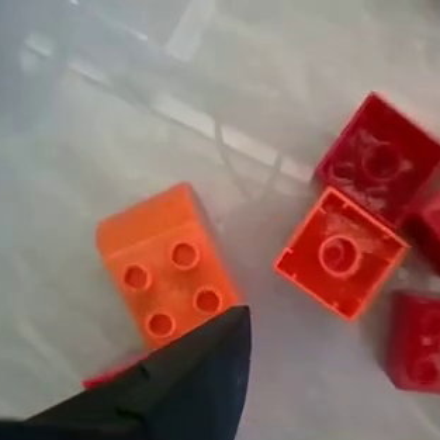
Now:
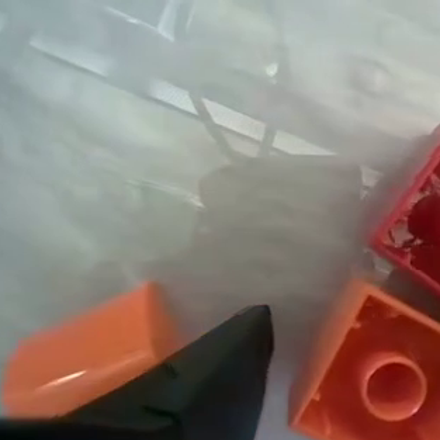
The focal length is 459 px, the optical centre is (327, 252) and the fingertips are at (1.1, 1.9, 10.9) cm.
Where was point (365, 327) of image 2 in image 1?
[325, 215]
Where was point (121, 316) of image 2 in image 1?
[174, 200]
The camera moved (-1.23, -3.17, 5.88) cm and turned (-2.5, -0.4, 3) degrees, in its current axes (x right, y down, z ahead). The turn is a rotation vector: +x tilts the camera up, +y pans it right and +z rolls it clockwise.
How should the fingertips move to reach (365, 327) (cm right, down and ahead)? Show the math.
Same point in image 1: (325, 215)
Lens distortion: small
Without the rotation = (325, 215) rotated by (2.5, 0.4, -3) degrees = (326, 195)
Shift in y = 195 − 327 = -132 px
Pixels from centre = 195 − 252 = -57 px
Depth = (focal length × move down − pixels from centre × move ahead) ÷ shift = (459 × (-3.17) − (-57) × 5.88) ÷ (-132) = (-1455.03 − (-335.16)) ÷ (-132) = -1119.87 ÷ (-132) = 8.5 cm
Right of the camera = (x − centre x) × depth ÷ focal length = (365 − 327) × 8.5 ÷ 459 = 0.7 cm
Down from the camera = (y − centre y) × depth ÷ focal length = (327 − 252) × 8.5 ÷ 459 = 1.4 cm
Offset = (right, down, depth) − fingertips = (0.7, 1.4, 8.5) − (1.1, 1.9, 10.9) = (-0.4, -0.5, -2.4) cm
Between the fingers? maybe
